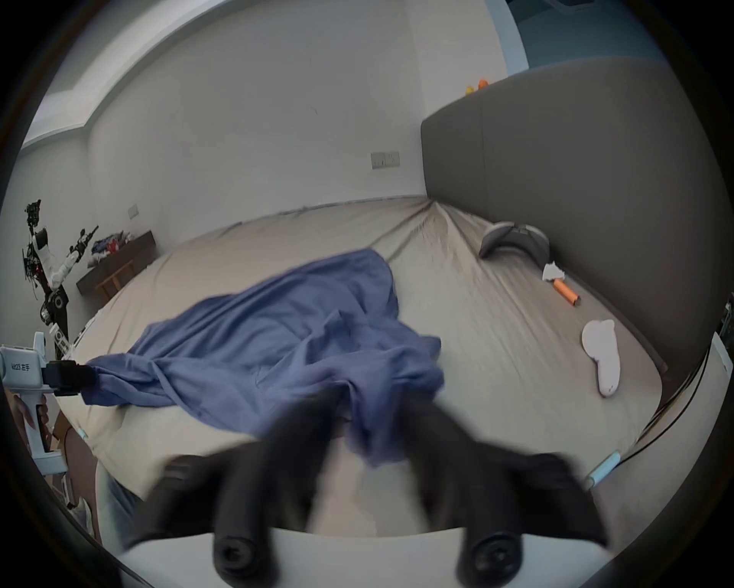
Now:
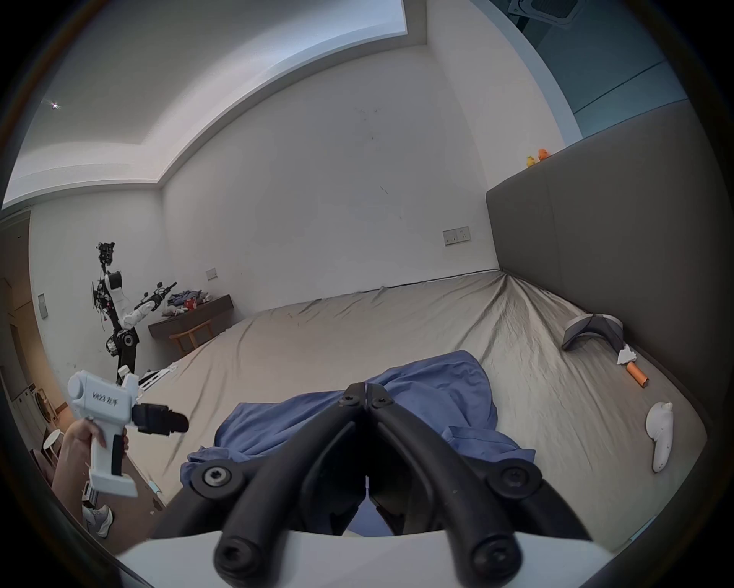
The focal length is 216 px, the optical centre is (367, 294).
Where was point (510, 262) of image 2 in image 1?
[437, 189]
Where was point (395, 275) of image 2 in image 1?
[317, 196]
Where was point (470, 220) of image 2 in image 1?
[401, 146]
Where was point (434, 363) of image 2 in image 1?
[335, 257]
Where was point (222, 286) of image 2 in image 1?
[143, 223]
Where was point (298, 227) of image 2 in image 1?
[221, 149]
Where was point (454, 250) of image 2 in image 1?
[381, 174]
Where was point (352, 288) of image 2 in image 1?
[273, 210]
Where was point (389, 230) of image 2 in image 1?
[315, 150]
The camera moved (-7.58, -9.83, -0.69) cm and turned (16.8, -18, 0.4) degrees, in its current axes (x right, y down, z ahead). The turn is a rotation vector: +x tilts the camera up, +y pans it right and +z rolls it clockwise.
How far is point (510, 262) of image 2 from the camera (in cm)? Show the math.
In image 1: (437, 189)
Lens distortion: too large to triangulate
Depth by eye: about 102.4 cm
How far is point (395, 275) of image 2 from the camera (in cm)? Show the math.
In image 1: (317, 196)
Lens distortion: too large to triangulate
Depth by eye: about 145.7 cm
